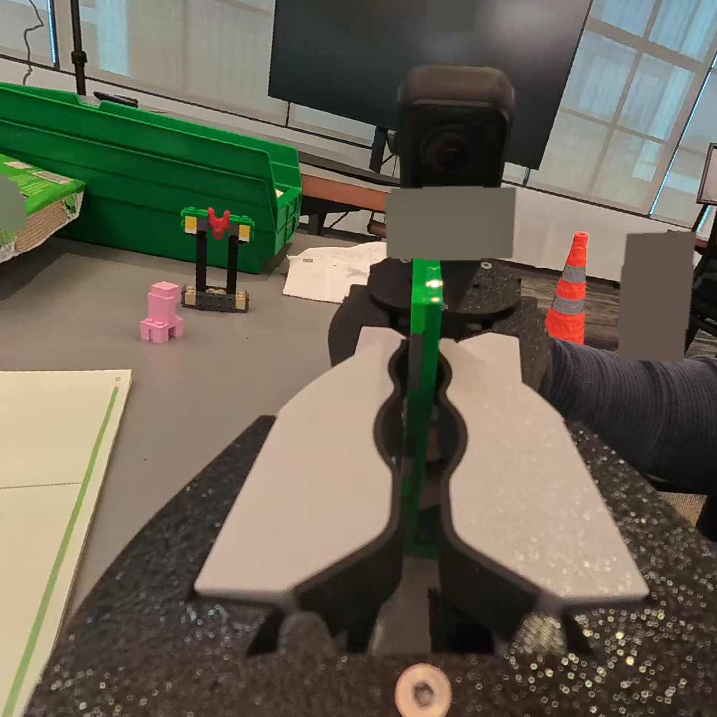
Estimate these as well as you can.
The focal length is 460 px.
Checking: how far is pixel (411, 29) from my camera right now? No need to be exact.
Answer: 2.5 metres
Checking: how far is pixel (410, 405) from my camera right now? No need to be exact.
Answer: 0.1 metres
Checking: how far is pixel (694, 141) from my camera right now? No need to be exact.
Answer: 4.4 metres
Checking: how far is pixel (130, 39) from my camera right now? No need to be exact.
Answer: 3.5 metres
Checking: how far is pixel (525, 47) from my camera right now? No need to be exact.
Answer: 2.6 metres
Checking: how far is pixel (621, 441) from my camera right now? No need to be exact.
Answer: 0.3 metres
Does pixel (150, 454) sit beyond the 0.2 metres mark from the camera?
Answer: yes
